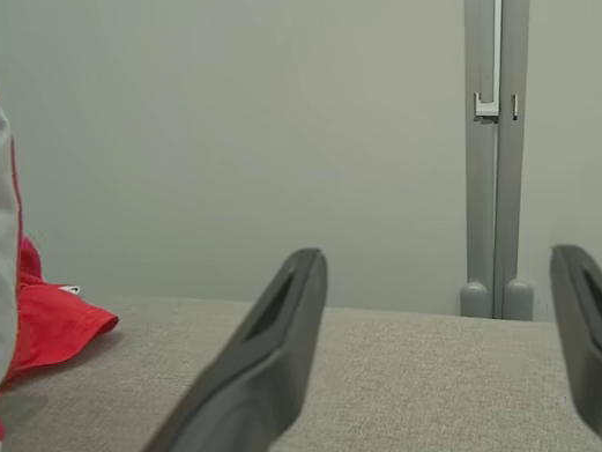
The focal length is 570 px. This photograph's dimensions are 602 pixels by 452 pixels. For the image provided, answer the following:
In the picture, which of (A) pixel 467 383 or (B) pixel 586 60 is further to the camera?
(B) pixel 586 60

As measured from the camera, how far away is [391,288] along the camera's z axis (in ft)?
2.40

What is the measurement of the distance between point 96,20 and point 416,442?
0.64 m

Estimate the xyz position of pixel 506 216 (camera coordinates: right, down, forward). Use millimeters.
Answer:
(245, -11, 649)

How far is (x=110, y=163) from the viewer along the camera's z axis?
0.81 m

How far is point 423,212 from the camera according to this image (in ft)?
2.21

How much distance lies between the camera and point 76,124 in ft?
2.63

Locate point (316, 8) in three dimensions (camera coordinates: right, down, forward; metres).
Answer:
(0.018, -0.240, 0.631)

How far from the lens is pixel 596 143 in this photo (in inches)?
22.71

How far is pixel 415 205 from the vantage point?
0.68m

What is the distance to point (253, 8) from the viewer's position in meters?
0.66

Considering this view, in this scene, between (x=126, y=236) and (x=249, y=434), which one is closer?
(x=249, y=434)

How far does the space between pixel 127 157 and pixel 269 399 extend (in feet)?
2.46

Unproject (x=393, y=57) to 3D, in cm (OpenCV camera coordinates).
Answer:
(10.2, -18.7, 62.0)

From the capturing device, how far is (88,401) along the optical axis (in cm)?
37.5

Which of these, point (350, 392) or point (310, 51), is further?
point (310, 51)

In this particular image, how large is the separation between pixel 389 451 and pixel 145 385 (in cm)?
16.7

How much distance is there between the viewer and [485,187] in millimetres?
641

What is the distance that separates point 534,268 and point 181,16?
514 mm

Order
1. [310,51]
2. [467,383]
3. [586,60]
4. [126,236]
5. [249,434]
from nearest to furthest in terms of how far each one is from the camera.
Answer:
[249,434]
[467,383]
[586,60]
[310,51]
[126,236]

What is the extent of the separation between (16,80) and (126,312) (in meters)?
0.47

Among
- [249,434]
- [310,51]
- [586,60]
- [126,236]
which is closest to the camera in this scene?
[249,434]

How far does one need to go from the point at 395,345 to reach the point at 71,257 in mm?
643
